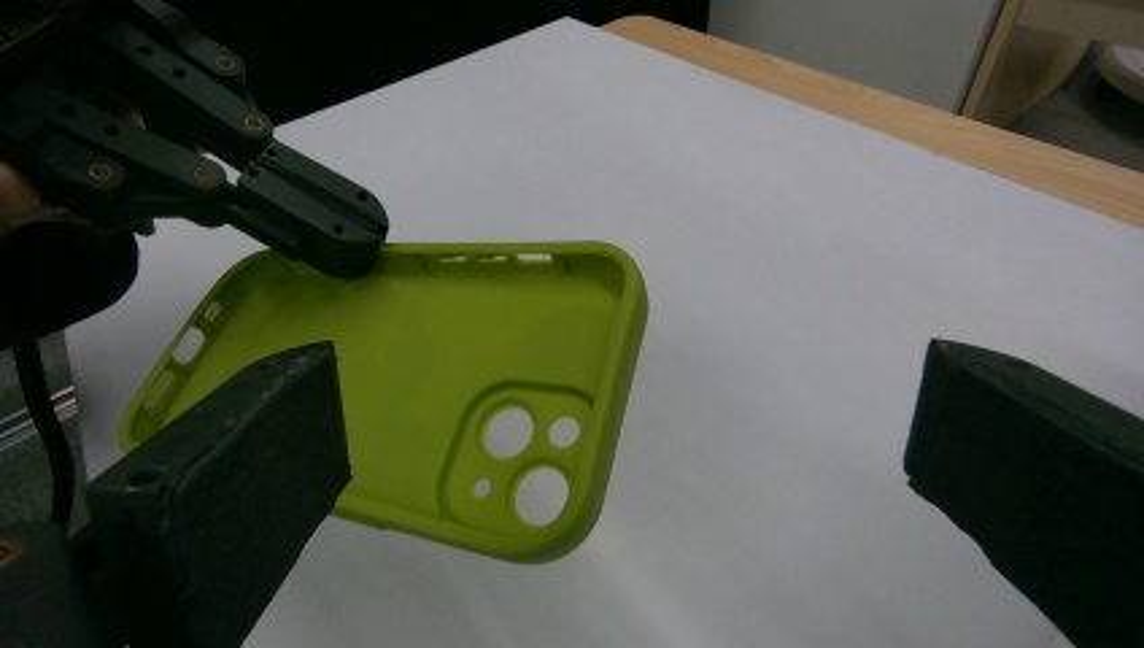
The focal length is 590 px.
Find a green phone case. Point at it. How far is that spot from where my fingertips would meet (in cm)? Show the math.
Where the fingertips would meet: at (617, 357), depth ≈ 11.2 cm
Green phone case: at (487, 330), depth ≈ 15.3 cm
Ahead = object depth - fingertip depth = 15.3 - 11.2 = 4.1 cm
Right of the fingertips ≈ -3.1 cm
Down from the fingertips ≈ -0.5 cm
Straight-line distance = sqrt(ahead^2 + right^2 + down^2) = sqrt(4.1^2 + (-3.1)^2 + (-0.5)^2) = 5.2 cm
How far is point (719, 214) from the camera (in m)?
0.360
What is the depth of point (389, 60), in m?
1.017
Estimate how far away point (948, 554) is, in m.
0.208
